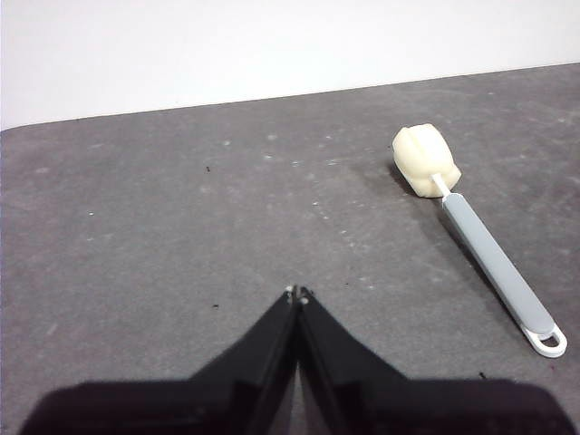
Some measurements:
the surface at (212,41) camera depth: 69 centimeters.
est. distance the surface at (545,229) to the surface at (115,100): 66 centimeters.
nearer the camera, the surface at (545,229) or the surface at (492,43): The surface at (545,229).
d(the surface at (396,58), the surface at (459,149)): 32 centimeters.
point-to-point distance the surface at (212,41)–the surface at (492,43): 53 centimeters.
